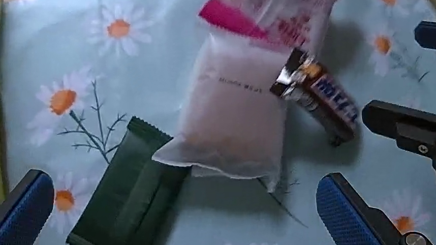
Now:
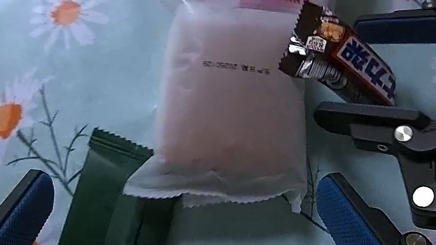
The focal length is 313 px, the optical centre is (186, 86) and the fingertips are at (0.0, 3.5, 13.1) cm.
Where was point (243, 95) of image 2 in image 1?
[243, 105]
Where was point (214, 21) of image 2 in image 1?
[229, 52]
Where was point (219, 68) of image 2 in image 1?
[229, 84]
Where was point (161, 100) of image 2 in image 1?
[186, 101]
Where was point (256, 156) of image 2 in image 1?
[246, 146]
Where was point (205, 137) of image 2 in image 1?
[212, 130]
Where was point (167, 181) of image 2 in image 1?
[182, 156]
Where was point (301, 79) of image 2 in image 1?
[284, 99]
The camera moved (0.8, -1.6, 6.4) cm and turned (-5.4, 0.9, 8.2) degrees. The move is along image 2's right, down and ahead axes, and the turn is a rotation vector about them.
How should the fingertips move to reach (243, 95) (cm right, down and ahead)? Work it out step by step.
Same point in image 1: (243, 105)
Lens distortion: small
With the camera's turn undone = (243, 105) rotated by (5.4, -0.9, -8.2) degrees = (238, 68)
Parallax in y = 68 - 95 = -27 px
Pixels from centre = 68 - 86 = -18 px
Depth = (focal length × move down - pixels from centre × move ahead) / parallax = (313 × (-1.6) - (-18) × 6.4) / (-27) = (-500.8 - (-115.2)) / (-27) = -385.6 / (-27) = 14.3 cm
Right of the camera = (x - centre x) × depth / focal length = (243 - 186) × 14.3 / 313 = 2.6 cm
Down from the camera = (y - centre y) × depth / focal length = (95 - 86) × 14.3 / 313 = 0.4 cm
From the fingertips = (right, down, depth) - fingertips = (2.6, 0.4, 14.3) - (0.0, 3.5, 13.1) = (2.6, -3.1, 1.2) cm
Is that point where the fingertips would close? no
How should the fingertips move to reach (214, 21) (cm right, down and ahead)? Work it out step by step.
Same point in image 1: (229, 52)
Lens distortion: small
With the camera's turn undone = (229, 52) rotated by (5.4, -0.9, -8.2) degrees = (217, 16)
Parallax in y = 16 - 21 = -5 px, too small to triangulate
Depth ≈ 14.6 cm
Right of the camera = (x - centre x) × depth / focal length = (214 - 186) × 14.6 / 313 = 1.3 cm
Down from the camera = (y - centre y) × depth / focal length = (21 - 86) × 14.6 / 313 = -3.0 cm
From the fingertips = (right, down, depth) - fingertips = (1.3, -3.0, 14.6) - (0.0, 3.5, 13.1) = (1.3, -6.5, 1.5) cm
Is that point where the fingertips would close? no
